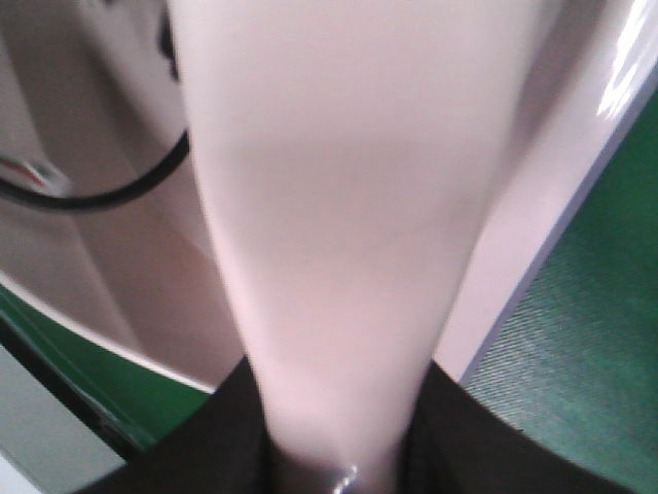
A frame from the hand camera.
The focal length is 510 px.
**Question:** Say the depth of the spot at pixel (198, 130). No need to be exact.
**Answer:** 7 centimetres

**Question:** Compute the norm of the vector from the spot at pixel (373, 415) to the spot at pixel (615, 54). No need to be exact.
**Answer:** 12 centimetres

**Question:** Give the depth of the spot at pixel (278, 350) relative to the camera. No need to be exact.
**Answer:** 8 centimetres

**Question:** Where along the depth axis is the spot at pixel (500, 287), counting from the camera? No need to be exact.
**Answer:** 17 centimetres

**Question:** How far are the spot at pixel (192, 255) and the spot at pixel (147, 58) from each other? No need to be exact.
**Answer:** 7 centimetres

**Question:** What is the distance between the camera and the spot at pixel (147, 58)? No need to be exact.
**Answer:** 18 centimetres

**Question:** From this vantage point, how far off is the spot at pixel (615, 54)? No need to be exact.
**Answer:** 14 centimetres

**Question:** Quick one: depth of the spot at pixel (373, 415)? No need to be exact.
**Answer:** 8 centimetres

